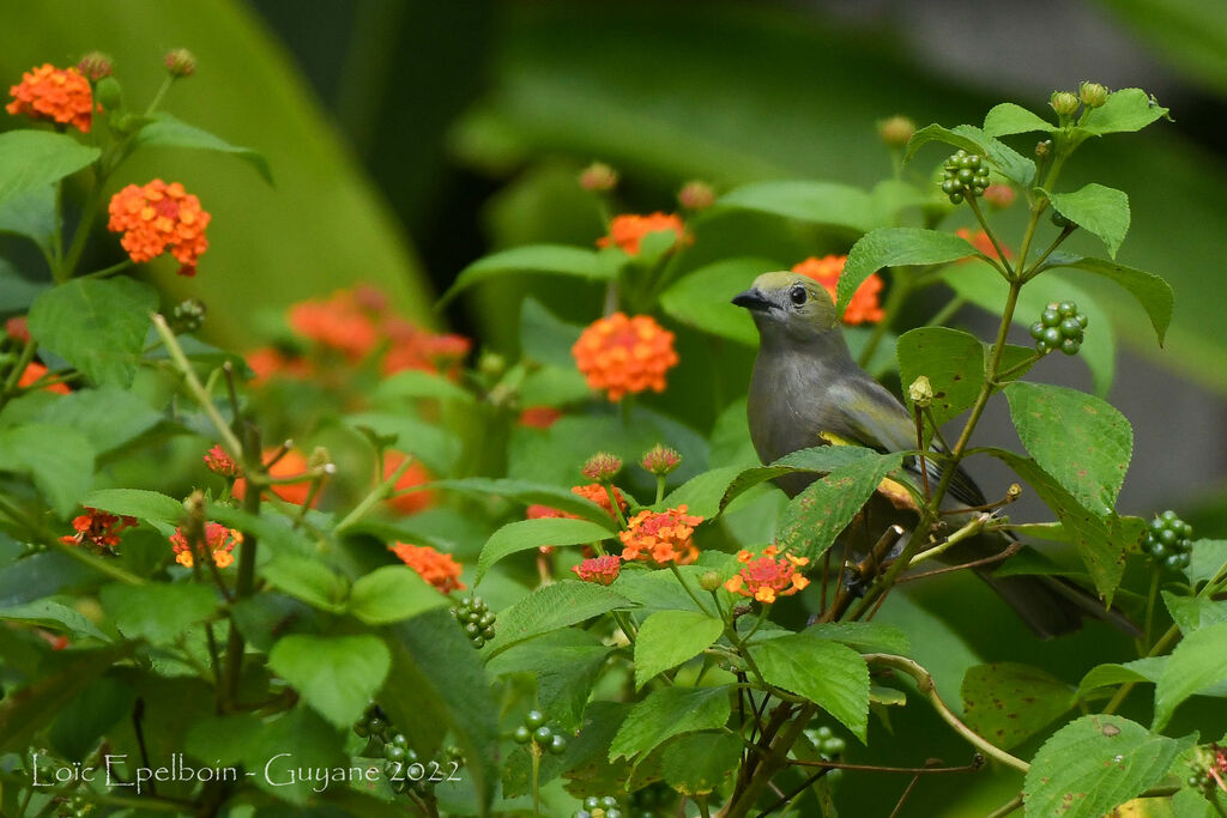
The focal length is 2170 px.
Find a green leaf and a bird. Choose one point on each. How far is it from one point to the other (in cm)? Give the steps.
Green leaf: pixel (532, 264), depth: about 73.4 cm
Bird: pixel (880, 422), depth: about 74.8 cm
Difference across the image: about 13.1 cm
Depth difference = 74.8 - 73.4 = 1.4 cm
Distance = sqrt(difference across the image^2 + depth difference^2) = sqrt(13.1^2 + 1.4^2) = 13.2 cm
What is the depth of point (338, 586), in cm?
49.8
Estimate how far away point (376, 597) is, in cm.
49.7
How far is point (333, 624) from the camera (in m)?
0.499
